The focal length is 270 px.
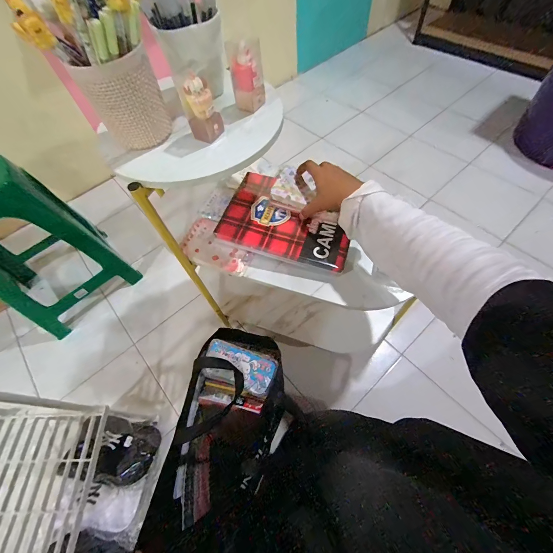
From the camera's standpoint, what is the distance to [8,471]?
507mm

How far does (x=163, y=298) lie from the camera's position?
1.010m

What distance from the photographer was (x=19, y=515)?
0.475 metres

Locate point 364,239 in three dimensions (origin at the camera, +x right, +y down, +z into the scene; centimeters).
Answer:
(13.7, -5.8, 42.6)

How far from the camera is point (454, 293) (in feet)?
1.044

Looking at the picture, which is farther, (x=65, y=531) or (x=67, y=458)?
(x=67, y=458)

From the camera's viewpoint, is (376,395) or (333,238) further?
(376,395)

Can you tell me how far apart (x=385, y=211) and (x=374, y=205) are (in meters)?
0.020

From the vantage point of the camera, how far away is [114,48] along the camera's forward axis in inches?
11.79

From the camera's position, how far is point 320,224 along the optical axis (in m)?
0.516

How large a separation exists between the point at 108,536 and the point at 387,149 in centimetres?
180.4

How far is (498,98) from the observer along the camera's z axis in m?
1.358

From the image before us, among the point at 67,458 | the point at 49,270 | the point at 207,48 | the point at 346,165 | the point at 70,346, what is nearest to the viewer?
the point at 207,48

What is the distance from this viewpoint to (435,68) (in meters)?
1.626

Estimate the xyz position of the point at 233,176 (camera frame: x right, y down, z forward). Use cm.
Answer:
(-9.8, -23.0, 62.5)

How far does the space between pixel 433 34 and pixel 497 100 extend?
2.236ft

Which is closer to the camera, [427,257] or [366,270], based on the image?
[427,257]

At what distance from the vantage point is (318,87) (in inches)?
58.44

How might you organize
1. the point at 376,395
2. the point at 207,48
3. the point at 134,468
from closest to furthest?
the point at 207,48 < the point at 134,468 < the point at 376,395

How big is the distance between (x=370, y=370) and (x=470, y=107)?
1.444 metres

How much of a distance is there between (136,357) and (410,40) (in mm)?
2369

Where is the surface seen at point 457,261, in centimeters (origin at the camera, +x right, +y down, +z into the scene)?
(20.8, -1.8, 31.4)

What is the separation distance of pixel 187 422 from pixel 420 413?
592 millimetres
